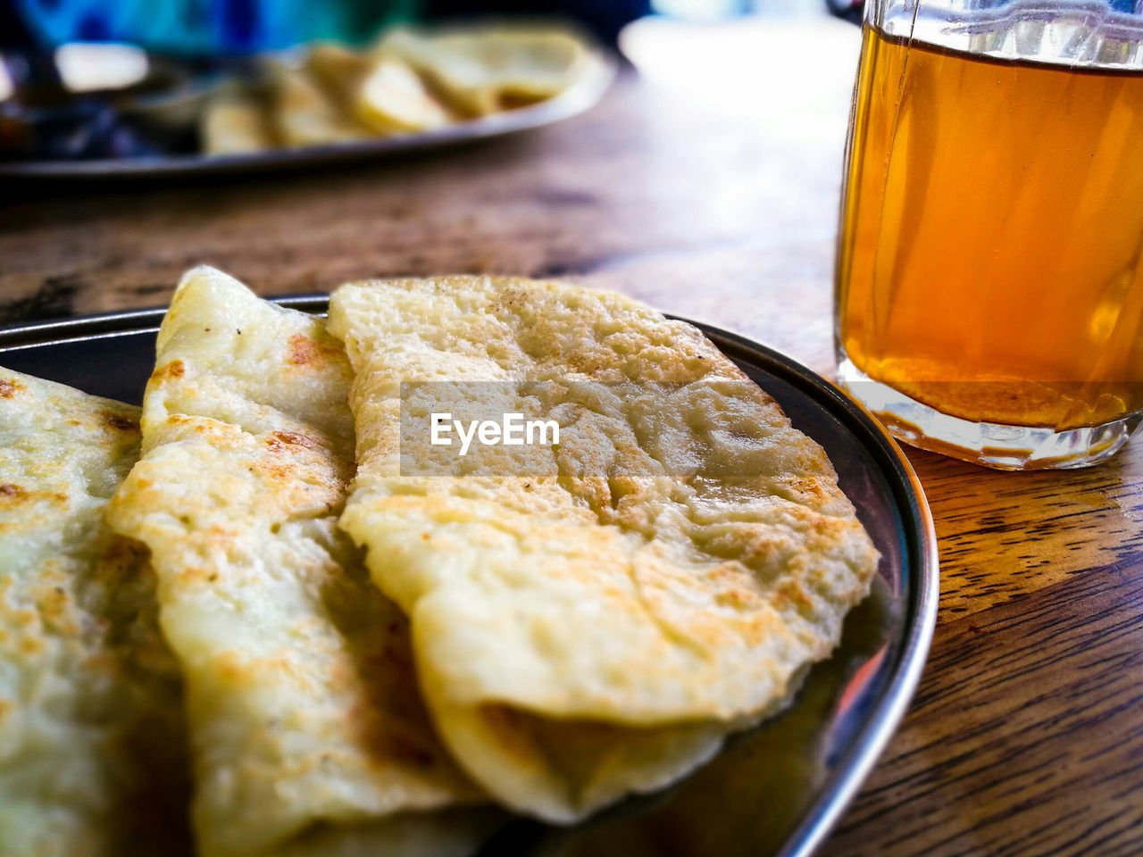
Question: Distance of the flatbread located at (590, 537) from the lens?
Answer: 233 mm

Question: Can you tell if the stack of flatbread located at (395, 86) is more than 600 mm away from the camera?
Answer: nope

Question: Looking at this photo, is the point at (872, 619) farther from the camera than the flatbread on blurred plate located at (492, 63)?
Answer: nope

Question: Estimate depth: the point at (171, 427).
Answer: 249 mm

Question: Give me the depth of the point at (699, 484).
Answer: 249 mm

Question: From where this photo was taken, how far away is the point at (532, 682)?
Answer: 207 mm

